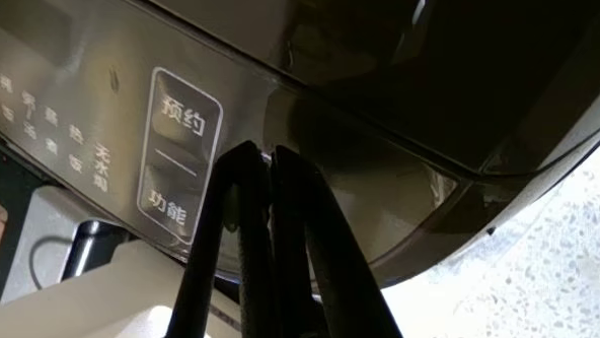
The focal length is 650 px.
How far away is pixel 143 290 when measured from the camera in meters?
0.402

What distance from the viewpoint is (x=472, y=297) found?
36.5cm

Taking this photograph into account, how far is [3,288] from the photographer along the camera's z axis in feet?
1.702

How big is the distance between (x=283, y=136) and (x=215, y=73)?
1.9 cm

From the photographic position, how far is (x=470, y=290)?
0.365 m

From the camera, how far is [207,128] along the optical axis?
0.477 ft

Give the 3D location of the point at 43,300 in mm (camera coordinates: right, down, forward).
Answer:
(-146, 75, 354)

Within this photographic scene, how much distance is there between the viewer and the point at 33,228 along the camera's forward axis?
49.3cm

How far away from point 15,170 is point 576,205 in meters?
0.391

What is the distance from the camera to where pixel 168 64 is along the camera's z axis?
0.465ft

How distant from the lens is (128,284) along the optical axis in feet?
1.318

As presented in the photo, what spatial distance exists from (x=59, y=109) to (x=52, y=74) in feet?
0.033

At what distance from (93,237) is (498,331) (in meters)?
0.279

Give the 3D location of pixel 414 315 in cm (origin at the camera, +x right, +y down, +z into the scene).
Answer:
(6.4, 8.4, 38.9)

